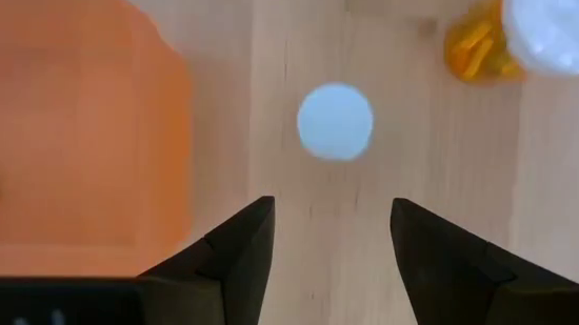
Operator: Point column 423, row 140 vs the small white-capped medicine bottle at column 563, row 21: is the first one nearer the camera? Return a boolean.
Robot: false
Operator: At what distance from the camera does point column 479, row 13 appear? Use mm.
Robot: approx. 160mm
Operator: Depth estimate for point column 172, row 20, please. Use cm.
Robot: approx. 17.7cm
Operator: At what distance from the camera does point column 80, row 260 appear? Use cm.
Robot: approx. 19.4cm
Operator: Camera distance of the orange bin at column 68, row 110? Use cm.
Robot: approx. 18.5cm
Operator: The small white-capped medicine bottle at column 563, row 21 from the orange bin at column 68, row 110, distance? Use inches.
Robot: approx. 8.8in
